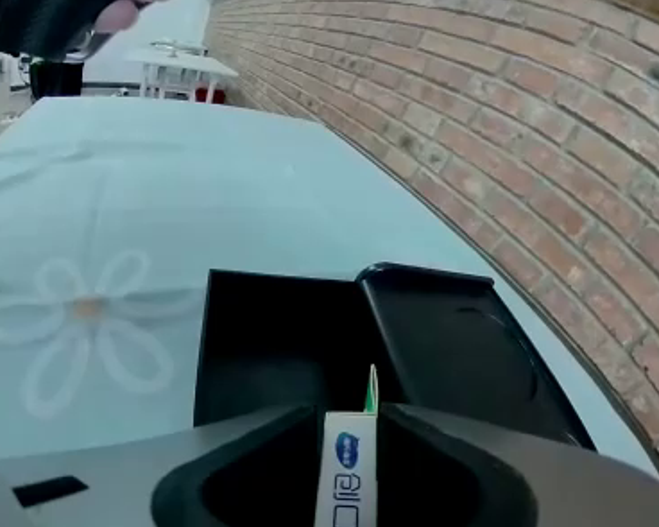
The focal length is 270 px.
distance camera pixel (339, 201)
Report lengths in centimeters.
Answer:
41.4
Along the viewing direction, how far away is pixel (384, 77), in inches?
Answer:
24.5
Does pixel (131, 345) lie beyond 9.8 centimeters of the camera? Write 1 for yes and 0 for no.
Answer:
1
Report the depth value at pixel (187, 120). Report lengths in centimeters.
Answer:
48.4
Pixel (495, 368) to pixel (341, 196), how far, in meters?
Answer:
0.345
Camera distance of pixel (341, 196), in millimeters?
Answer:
432
